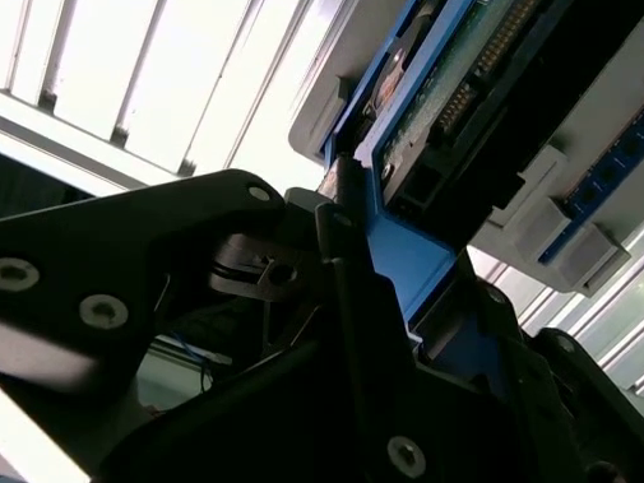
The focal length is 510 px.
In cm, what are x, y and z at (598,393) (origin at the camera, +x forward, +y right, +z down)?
(10.1, 5.8, 3.2)

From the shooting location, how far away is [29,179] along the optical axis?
47.10 inches

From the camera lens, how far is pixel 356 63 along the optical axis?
252 millimetres

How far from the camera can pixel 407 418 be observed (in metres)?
0.068

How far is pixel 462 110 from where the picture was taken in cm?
11.2

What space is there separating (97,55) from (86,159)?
61 millimetres

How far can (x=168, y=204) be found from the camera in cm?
9.5

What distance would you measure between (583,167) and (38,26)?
294mm

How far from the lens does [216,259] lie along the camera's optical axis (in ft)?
0.340

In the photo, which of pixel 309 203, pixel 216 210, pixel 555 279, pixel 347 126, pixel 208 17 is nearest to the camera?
pixel 216 210

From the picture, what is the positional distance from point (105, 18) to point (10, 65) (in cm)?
6.0

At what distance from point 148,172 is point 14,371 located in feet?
0.808

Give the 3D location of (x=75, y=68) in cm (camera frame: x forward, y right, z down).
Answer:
(26.9, -12.7, -9.0)

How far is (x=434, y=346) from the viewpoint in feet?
0.411

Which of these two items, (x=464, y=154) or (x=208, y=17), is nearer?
(x=464, y=154)

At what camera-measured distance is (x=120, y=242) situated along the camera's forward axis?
8.2 cm

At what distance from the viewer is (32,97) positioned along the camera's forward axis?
10.96 inches

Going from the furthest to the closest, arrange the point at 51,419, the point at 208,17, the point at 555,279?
the point at 555,279
the point at 208,17
the point at 51,419

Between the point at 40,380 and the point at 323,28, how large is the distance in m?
0.227

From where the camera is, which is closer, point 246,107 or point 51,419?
point 51,419

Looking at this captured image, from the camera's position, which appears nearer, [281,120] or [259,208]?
[259,208]

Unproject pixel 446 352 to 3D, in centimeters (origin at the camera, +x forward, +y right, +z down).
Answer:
(11.8, 3.0, 2.6)
